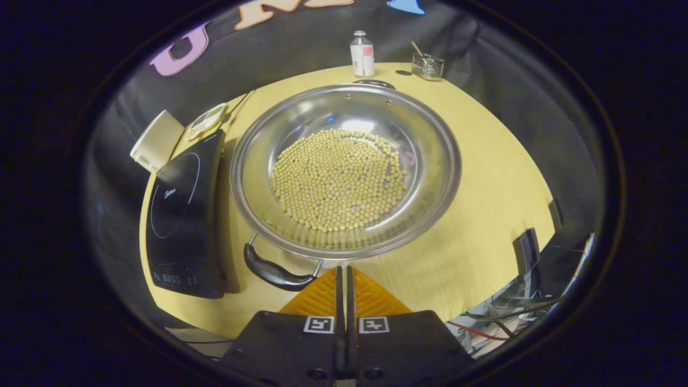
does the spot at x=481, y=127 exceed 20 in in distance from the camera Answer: no
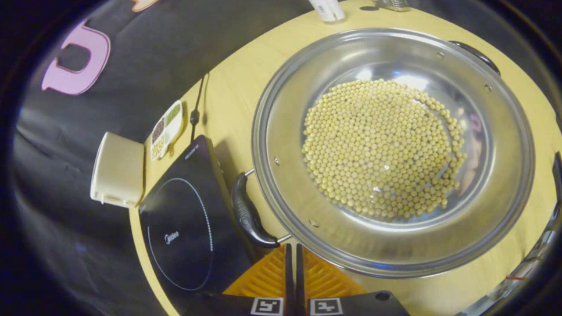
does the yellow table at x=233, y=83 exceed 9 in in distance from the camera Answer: yes
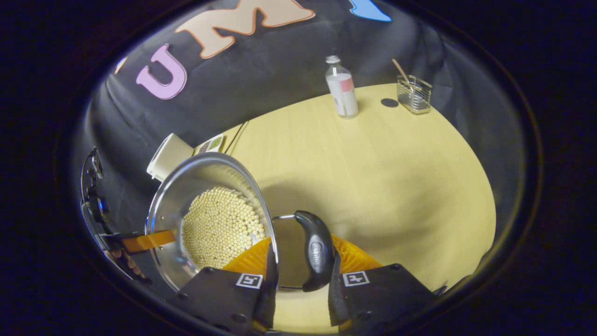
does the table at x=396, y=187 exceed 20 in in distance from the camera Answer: no
